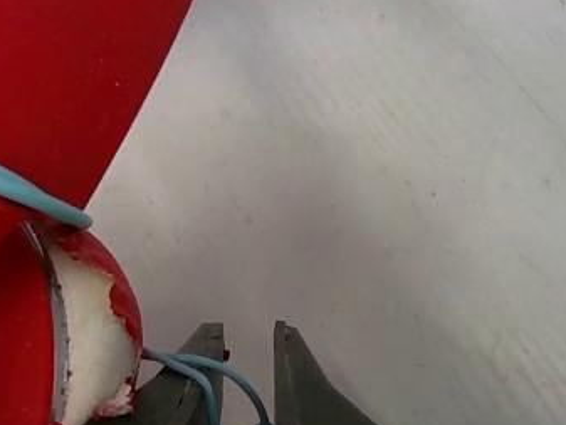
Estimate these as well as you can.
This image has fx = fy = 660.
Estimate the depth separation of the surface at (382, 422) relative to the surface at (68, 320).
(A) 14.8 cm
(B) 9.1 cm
(B) 9.1 cm
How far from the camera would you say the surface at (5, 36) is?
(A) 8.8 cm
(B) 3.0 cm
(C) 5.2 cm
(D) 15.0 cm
(A) 8.8 cm
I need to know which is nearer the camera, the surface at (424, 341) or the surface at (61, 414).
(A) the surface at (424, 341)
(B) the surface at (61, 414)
(B) the surface at (61, 414)
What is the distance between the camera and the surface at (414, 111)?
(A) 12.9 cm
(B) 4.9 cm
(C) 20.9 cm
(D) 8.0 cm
(C) 20.9 cm
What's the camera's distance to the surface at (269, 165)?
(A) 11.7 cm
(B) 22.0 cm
(B) 22.0 cm
